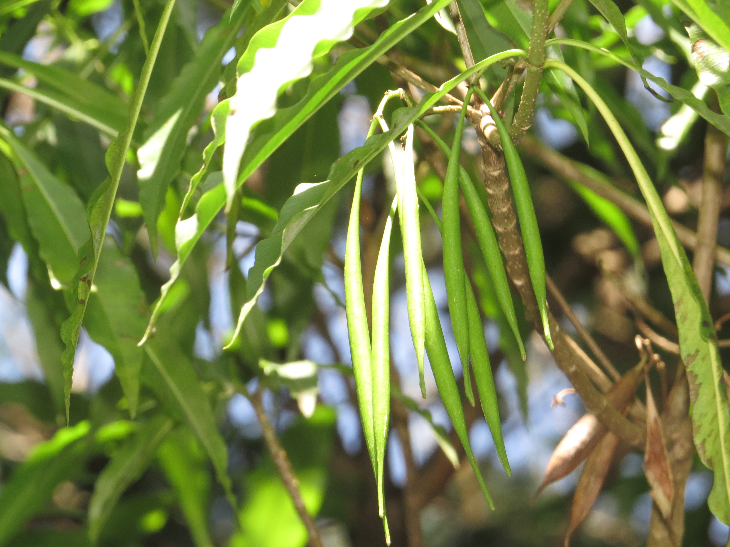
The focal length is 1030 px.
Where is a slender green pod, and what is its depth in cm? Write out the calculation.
Pixel: (382, 356)
Opposite edges: (387, 542), (394, 199)
Apparent size = sqrt((394 - 387)^2 + (542 - 199)^2) = 343 px
Real size ≈ 11.6 cm
Distance from the camera = focal length * real size / apparent size = 1030 * 11.6 / 343 = 34.8 cm
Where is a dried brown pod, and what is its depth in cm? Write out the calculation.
Pixel: (658, 457)
Opposite edges: (646, 377), (666, 518)
Apparent size = sqrt((666 - 646)^2 + (518 - 377)^2) = 142 px
Real size ≈ 6.4 cm
Distance from the camera = focal length * real size / apparent size = 1030 * 6.4 / 142 = 46.4 cm
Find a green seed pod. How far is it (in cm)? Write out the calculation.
Pixel: (524, 217)
Opposite edges: (477, 88), (551, 349)
Apparent size = sqrt((551 - 477)^2 + (349 - 88)^2) = 271 px
Real size ≈ 9.8 cm
Distance from the camera = focal length * real size / apparent size = 1030 * 9.8 / 271 = 37.2 cm
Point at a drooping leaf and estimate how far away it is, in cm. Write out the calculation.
Pixel: (335, 180)
Opposite edges: (236, 332), (507, 51)
Apparent size = sqrt((507 - 236)^2 + (332 - 51)^2) = 390 px
Real size ≈ 14.4 cm
Distance from the camera = focal length * real size / apparent size = 1030 * 14.4 / 390 = 38.0 cm
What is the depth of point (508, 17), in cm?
47.1
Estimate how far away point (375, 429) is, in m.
0.345
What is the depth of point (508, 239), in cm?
41.2
